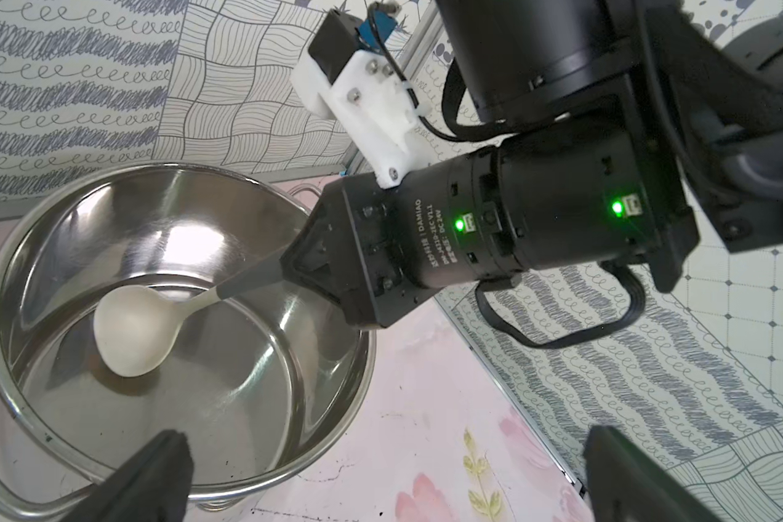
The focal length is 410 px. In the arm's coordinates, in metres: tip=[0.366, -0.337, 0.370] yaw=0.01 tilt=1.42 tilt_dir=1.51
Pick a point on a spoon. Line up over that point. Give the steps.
Spoon: pixel (138, 320)
Where the gripper would land: below the image
Offset right in the image: about -0.111 m
Offset up in the image: about 0.199 m
Image right, in the arm's axes = (cos(yaw), sin(yaw)) = (cos(0.01), sin(0.01)) = (1.000, 0.010)
Image up, in the arm's axes = (-sin(yaw), cos(yaw)) = (-0.010, 1.000)
Move = offset right * image right + offset up * image up = -0.111 * (1.000, 0.010) + 0.199 * (-0.010, 1.000) = (-0.113, 0.198) m
New position = tip + move = (0.366, -0.337) + (-0.113, 0.198) = (0.253, -0.139) m
Distance to move = sqrt((-0.113)^2 + 0.198^2) = 0.228 m
Lined up before the move (within 0.02 m)? 0.228 >= 0.02, so no
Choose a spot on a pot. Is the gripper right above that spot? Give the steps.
Pot: pixel (261, 381)
Where the gripper would land: below the image
Offset right in the image: about 0.018 m
Offset up in the image: about 0.218 m
Image right, in the arm's axes = (cos(yaw), sin(yaw)) = (cos(0.01), sin(0.01)) = (1.000, 0.010)
Image up, in the arm's axes = (-sin(yaw), cos(yaw)) = (-0.010, 1.000)
Move = offset right * image right + offset up * image up = 0.018 * (1.000, 0.010) + 0.218 * (-0.010, 1.000) = (0.016, 0.218) m
New position = tip + move = (0.366, -0.337) + (0.016, 0.218) = (0.382, -0.119) m
Distance to move = sqrt(0.016^2 + 0.218^2) = 0.219 m
Lined up (within 0.02 m)? 0.219 >= 0.02, so no
